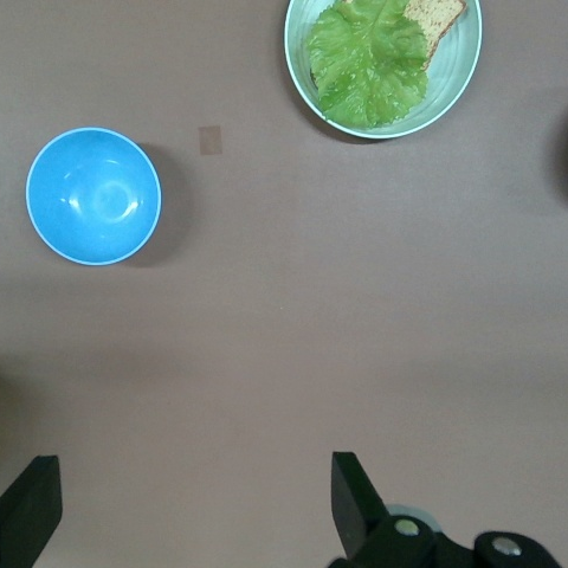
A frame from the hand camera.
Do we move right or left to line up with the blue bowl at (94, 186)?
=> left
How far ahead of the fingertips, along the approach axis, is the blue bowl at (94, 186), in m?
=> 0.348 meters
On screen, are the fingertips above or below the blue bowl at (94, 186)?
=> below
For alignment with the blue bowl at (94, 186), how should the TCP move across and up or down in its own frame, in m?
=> 0.135 meters to the left / 0.144 meters up
